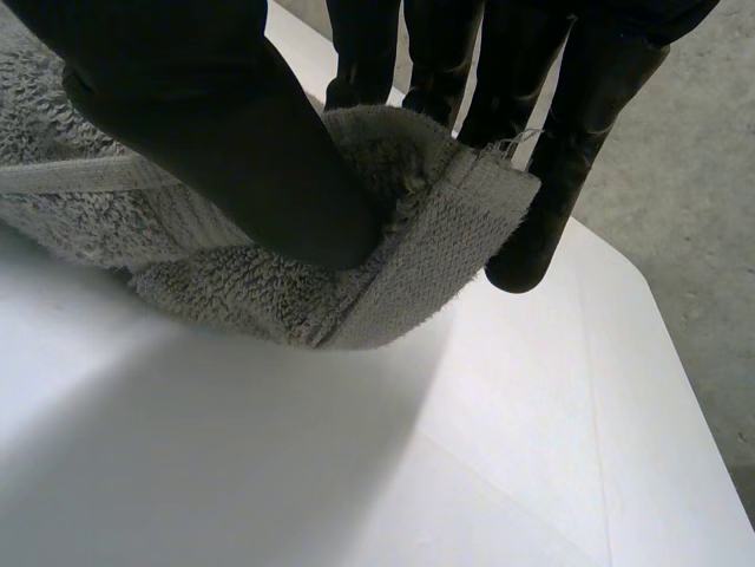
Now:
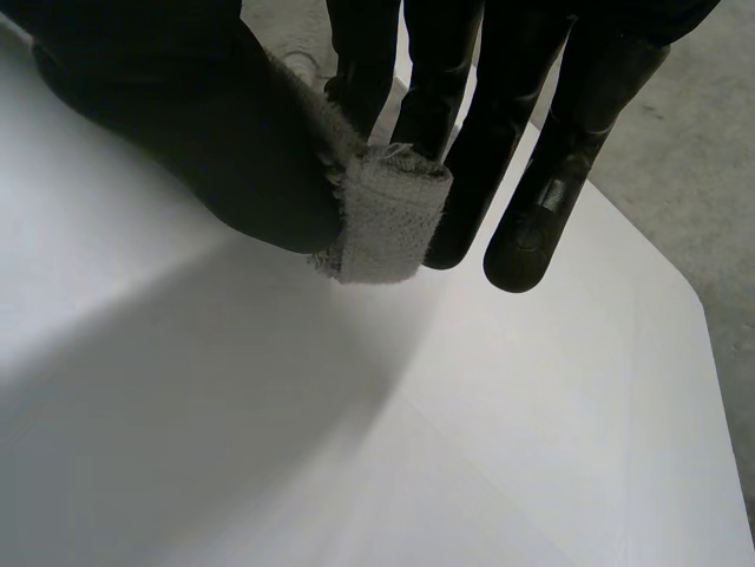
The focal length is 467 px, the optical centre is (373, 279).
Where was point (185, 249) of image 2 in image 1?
hidden
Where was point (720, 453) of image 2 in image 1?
[686, 408]
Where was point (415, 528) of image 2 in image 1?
[355, 499]
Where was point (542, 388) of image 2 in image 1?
[490, 353]
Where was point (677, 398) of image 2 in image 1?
[635, 359]
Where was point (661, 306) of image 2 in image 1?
[605, 279]
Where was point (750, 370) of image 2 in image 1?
[703, 337]
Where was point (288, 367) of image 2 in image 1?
[187, 340]
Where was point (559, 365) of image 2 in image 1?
[507, 332]
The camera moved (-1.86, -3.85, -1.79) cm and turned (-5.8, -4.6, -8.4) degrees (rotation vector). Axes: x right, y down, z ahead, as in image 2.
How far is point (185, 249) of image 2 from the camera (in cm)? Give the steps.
Same point in image 1: hidden, so can't triangulate
Estimated depth ≈ 18.5 cm
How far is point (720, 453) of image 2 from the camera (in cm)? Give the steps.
Same point in image 1: (686, 408)
Lens distortion: small
With the camera's turn undone = (686, 408) rotated by (5.8, 4.6, 8.4) degrees = (713, 412)
Disparity in y = 412 − 453 = -41 px
Pixels from centre = 412 − 279 = 133 px
Depth = (focal length × move down − pixels from centre × move ahead) / disparity = (467 × (-3.85) − 133 × (-1.79)) / (-41) = (-1797.95 − (-238.07)) / (-41) = -1559.88 / (-41) = 38.0 cm
